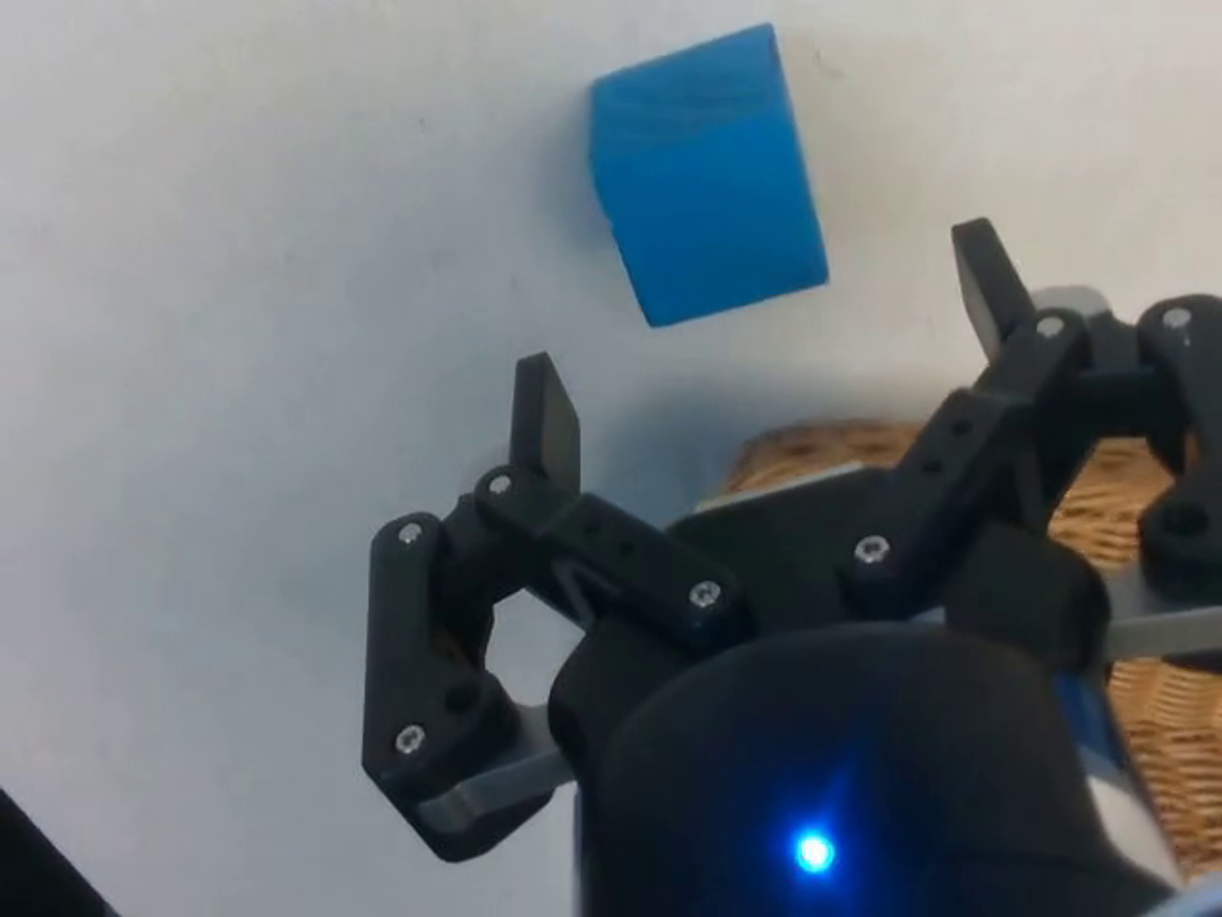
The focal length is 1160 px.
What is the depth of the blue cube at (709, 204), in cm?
29.3
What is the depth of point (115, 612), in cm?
45.0
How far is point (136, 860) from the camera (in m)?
0.570
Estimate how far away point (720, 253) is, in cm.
28.2
